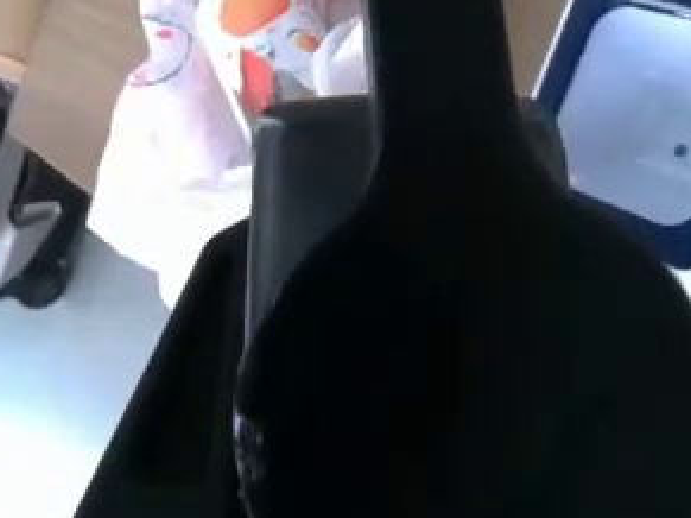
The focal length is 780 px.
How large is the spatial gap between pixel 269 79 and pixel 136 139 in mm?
103

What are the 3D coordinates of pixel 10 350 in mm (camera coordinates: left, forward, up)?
(957, 2182, -262)

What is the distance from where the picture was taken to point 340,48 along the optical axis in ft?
1.12

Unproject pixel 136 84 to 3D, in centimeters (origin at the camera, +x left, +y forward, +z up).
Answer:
(13.1, 48.8, 10.9)

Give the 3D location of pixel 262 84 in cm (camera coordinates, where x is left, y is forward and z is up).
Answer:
(4.3, 40.4, 9.0)

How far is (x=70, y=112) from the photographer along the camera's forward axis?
2.143 ft

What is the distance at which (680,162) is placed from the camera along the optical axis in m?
0.27

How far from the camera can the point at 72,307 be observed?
6.619 ft

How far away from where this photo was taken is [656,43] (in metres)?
0.27

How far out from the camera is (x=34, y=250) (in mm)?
1823

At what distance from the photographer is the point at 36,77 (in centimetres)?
70.7

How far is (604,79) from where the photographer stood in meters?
0.28

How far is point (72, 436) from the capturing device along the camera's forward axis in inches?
75.64

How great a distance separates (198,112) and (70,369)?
5.497ft
